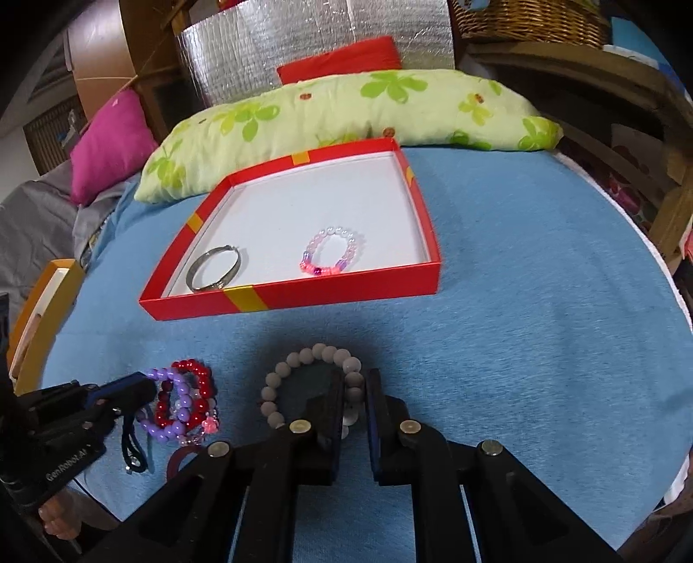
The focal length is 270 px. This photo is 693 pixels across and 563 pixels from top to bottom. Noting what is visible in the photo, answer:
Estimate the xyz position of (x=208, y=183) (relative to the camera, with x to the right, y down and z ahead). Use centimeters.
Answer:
(-25.1, -21.5, 38.5)

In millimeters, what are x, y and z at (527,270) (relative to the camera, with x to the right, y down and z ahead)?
(142, -28, 180)

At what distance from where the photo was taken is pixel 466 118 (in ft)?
0.988

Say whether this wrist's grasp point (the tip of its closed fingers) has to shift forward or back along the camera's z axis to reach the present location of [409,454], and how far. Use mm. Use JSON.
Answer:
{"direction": "back", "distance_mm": 62}

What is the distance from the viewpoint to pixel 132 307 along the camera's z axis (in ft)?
0.818

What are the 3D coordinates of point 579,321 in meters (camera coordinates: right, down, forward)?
(0.168, 0.011, 0.142)

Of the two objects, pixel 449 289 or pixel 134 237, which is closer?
pixel 449 289

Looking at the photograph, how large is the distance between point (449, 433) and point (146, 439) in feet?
0.731

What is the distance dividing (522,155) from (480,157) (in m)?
0.095

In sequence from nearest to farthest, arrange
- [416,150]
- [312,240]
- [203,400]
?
[203,400]
[312,240]
[416,150]

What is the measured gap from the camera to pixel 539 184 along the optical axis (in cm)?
26.1

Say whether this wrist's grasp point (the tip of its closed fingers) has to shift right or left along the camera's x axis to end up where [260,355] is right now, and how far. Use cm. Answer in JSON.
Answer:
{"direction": "left", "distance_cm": 6.3}

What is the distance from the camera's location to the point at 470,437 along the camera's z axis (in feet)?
0.395

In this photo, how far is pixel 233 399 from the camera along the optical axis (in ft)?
0.518

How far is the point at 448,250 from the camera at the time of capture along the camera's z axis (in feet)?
0.678

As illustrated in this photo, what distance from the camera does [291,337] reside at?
180 millimetres

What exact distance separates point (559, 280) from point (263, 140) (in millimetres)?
432

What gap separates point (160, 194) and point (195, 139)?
134 mm

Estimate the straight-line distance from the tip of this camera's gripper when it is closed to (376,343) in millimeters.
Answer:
41

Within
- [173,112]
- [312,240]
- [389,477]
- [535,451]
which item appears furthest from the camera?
[173,112]

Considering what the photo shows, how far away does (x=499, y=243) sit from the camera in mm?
203

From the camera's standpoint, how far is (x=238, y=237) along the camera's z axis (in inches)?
10.51

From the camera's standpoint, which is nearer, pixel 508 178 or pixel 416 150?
pixel 508 178

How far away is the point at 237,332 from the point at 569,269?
281 mm

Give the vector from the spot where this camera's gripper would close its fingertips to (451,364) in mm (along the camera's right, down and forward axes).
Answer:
(58, -2, 18)

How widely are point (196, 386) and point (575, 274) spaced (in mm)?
318
